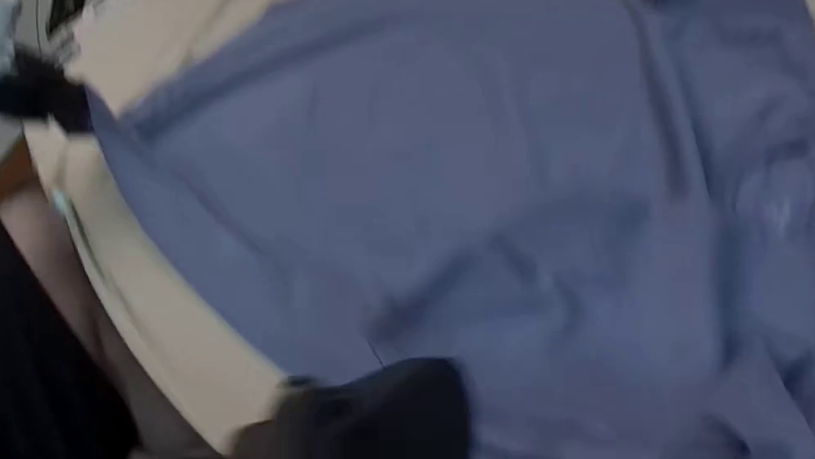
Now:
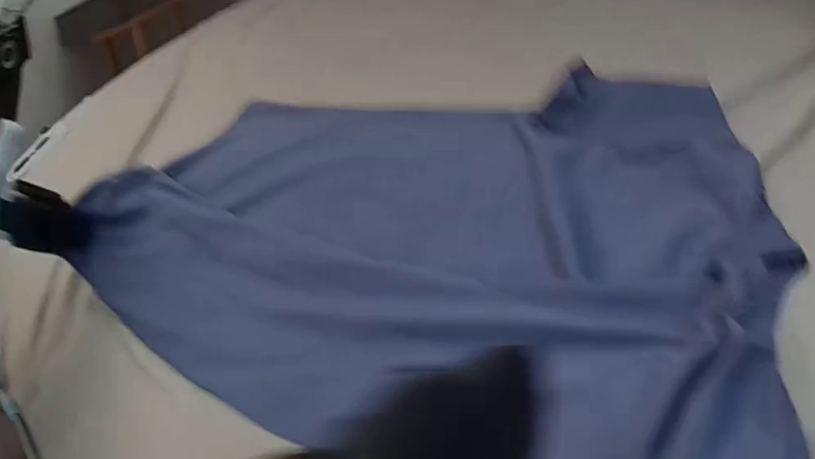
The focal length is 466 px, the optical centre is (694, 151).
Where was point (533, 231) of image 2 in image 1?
[639, 78]
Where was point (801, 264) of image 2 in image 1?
out of view
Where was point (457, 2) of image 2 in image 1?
out of view
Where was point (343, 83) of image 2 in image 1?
out of view
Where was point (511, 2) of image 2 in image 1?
out of view
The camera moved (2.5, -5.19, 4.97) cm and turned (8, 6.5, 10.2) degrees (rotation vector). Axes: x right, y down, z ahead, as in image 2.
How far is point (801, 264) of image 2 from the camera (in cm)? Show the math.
Same point in image 1: out of view, so can't triangulate
Depth by eye ≈ 31.6 cm
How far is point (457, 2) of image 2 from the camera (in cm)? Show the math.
Same point in image 1: out of view, so can't triangulate
Depth by eye ≈ 83.5 cm
